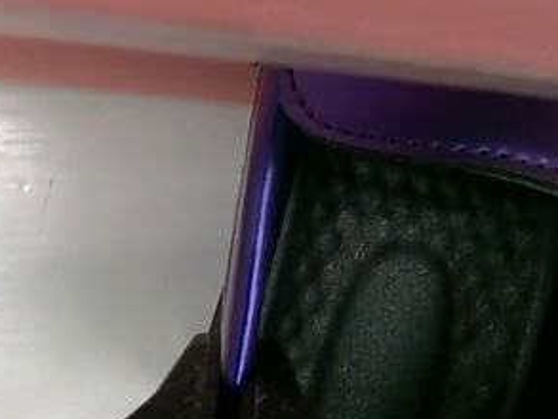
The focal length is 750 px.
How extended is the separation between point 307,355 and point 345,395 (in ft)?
0.040

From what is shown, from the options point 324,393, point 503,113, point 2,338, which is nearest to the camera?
point 503,113

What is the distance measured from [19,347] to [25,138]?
69mm

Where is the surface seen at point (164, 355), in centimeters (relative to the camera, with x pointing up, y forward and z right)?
(-5.1, 25.6, -4.0)

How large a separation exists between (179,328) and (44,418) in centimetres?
5.5

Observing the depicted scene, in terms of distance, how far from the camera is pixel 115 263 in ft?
0.815

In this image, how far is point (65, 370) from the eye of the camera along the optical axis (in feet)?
0.813

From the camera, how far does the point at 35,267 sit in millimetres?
242

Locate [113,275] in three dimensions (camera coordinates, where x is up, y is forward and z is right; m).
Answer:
(-0.022, 0.249, -0.056)

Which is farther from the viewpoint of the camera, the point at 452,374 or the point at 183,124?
the point at 183,124

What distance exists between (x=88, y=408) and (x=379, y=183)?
0.146 m

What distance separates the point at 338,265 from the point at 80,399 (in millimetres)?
133

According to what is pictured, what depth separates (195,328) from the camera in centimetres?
25.8

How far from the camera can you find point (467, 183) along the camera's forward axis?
0.531ft

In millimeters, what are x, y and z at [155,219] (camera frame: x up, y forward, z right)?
(-4, 250, -42)

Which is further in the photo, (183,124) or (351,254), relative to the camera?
(183,124)

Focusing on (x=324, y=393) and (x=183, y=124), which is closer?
(x=324, y=393)

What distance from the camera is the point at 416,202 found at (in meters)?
0.161

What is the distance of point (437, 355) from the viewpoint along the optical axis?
0.527 ft

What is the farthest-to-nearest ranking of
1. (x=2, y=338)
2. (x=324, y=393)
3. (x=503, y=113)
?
(x=2, y=338) → (x=324, y=393) → (x=503, y=113)

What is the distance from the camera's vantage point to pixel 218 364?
12.0 centimetres

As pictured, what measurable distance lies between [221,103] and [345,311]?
0.111 m

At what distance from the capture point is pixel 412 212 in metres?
0.161
